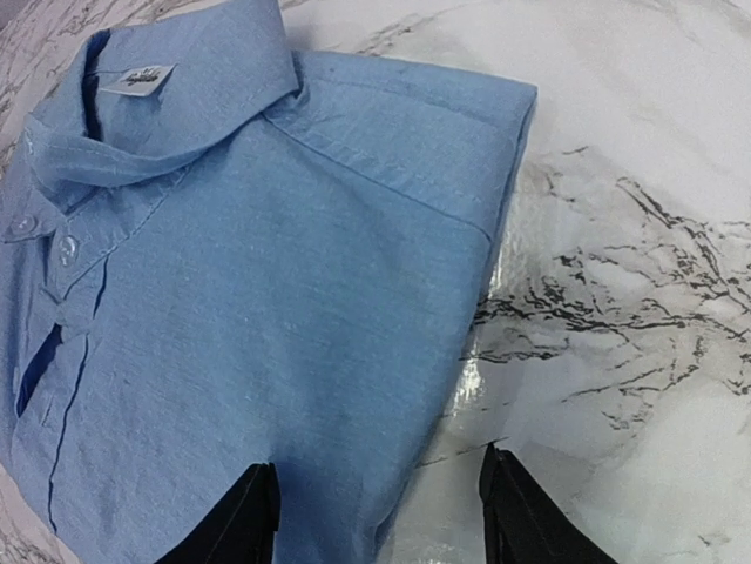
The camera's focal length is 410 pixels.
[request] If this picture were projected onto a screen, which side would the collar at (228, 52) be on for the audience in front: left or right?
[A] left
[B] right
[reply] A
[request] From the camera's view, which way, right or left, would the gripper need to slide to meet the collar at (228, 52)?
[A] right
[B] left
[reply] B
